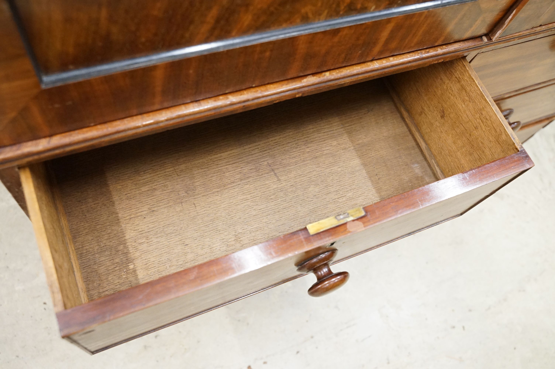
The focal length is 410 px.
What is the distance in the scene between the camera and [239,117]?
2.26 ft

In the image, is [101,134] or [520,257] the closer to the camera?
[101,134]

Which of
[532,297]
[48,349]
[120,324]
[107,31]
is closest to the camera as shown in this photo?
[107,31]

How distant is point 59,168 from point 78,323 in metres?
0.27

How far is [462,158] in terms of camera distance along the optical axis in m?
0.68

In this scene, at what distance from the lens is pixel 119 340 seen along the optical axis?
0.53 m

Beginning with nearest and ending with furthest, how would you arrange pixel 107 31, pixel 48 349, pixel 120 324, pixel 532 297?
pixel 107 31, pixel 120 324, pixel 48 349, pixel 532 297

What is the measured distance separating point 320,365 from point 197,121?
0.67 m

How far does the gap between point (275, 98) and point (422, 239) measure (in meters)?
0.76

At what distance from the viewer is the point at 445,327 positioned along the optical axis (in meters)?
1.01

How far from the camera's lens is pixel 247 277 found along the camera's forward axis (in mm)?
469

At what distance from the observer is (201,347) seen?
89 centimetres

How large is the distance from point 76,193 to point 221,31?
0.32 meters

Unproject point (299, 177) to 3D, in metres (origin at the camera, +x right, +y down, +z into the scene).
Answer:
(0.03, -0.01, 0.66)

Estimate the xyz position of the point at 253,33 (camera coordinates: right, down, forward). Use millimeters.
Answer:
(-24, -156, 425)

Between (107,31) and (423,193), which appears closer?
(107,31)

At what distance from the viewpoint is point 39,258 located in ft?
2.96

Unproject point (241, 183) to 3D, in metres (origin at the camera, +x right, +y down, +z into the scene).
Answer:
(-0.06, 0.00, 0.63)

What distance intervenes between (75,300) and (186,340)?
1.54 feet

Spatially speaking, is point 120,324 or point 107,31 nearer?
point 107,31

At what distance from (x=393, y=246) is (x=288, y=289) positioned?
0.31 m

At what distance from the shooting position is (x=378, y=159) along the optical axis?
0.70 meters

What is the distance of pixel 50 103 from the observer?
0.38m
